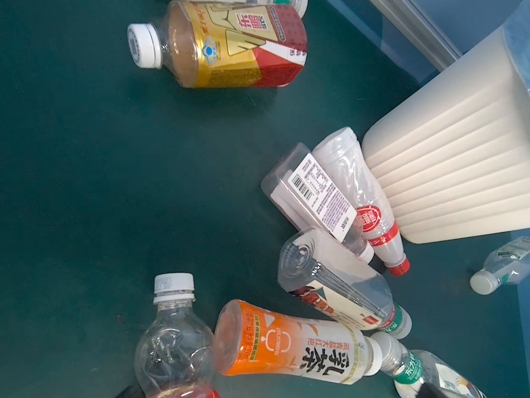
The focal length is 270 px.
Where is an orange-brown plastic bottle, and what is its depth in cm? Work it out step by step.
Location: (220, 44)
Endpoints: (128, 41), (307, 48)
Apparent size = √((307 − 128)² + (48 − 41)²) = 179 px
True size ≈ 17.9 cm
Distance = focal length × true size / apparent size = 270 × 17.9 / 179 = 27.0 cm
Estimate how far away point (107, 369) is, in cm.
21.2
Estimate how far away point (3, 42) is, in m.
0.212
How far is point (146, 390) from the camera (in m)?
0.191
